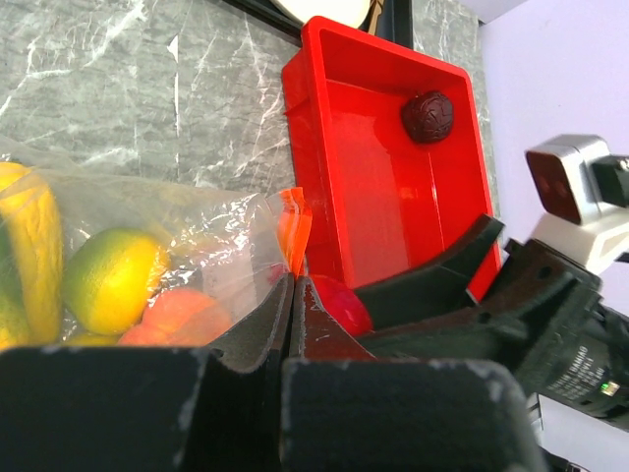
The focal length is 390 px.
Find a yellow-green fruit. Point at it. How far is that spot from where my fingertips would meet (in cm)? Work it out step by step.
Where the fingertips would meet: at (297, 284), depth ≈ 14.9 cm
Yellow-green fruit: at (112, 275), depth ≈ 24.1 cm
Forward = object depth - fingertip depth = 24.1 - 14.9 = 9.2 cm
Right of the fingertips ≈ -12.0 cm
Down from the fingertips ≈ 0.6 cm
Distance = √(forward² + right² + down²) = √(9.2² + (-12.0)² + 0.6²) = 15.1 cm
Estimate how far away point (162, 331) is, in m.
0.245
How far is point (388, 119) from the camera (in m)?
0.529
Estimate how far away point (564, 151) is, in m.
0.187
